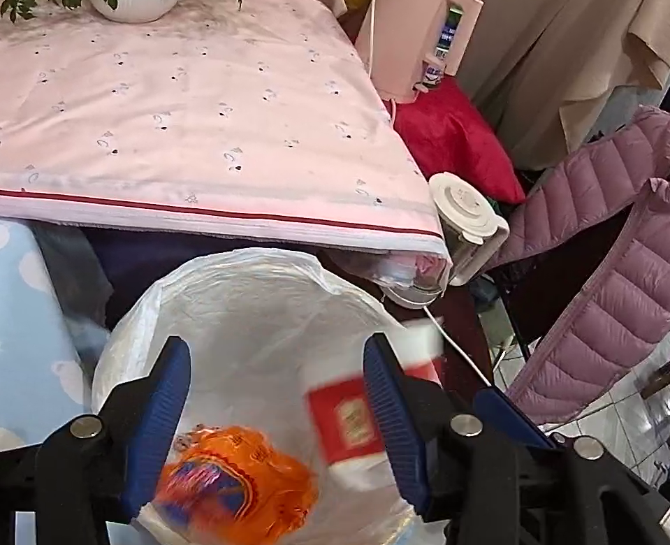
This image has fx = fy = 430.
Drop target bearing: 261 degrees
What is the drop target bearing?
261 degrees
Find the real distance, not the image one, between the mauve quilted puffer vest at [643, 253] and the surface at [41, 291].
795 mm.
what depth is the mauve quilted puffer vest at [643, 253] at
572 mm.
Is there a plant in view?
Yes, some green leaves show at the top left.
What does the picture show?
A gripper is held over an open bin lined with a white plastic bag, next to a cloth-covered table.
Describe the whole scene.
A black and blue gripper reaches over a white bag holding a crumpled orange wrapper, with a blurry red and white item near its right finger. Behind it is a table with a pale pink patterned cloth. To the right are a red cushion, a purple quilted garment and a tiled floor.
Please tell me the depth of the surface at [41, 291] as seen from the camera.
283 mm.
closer one? the surface at [123, 518] / the surface at [376, 294]
The surface at [123, 518].
